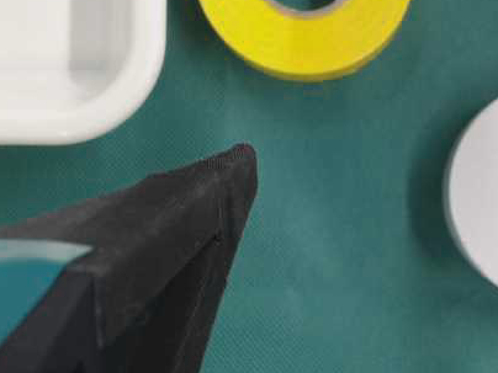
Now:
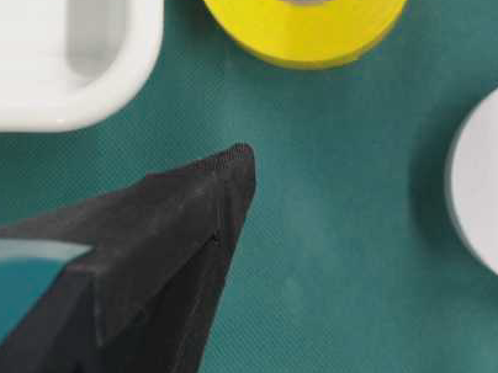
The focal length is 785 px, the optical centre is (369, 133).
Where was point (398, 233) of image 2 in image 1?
[397, 242]
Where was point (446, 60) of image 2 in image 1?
[445, 72]
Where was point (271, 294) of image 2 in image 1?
[272, 304]
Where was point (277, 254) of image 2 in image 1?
[278, 263]
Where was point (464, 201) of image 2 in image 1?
[462, 211]
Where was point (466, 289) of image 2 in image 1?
[465, 299]
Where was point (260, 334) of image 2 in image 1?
[261, 343]
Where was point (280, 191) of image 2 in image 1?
[280, 201]
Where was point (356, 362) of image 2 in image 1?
[356, 371]
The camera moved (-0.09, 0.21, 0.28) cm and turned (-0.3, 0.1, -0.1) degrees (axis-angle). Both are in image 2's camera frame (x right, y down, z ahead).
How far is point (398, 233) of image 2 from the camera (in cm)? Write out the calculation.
Match in image 1: (397, 242)
Lens distortion: small
Without the rotation = (397, 242) rotated by (0.3, -0.1, 0.1) degrees = (395, 238)
Shift in y = 238 - 233 = 5 px, too small to triangulate
Depth by eye ≈ 26.9 cm
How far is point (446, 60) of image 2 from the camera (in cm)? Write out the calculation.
Match in image 1: (445, 72)
Lens distortion: small
Without the rotation = (445, 72) rotated by (0.3, -0.1, 0.1) degrees = (444, 68)
Shift in y = 68 - 60 = 8 px, too small to triangulate
Depth by eye ≈ 27.5 cm
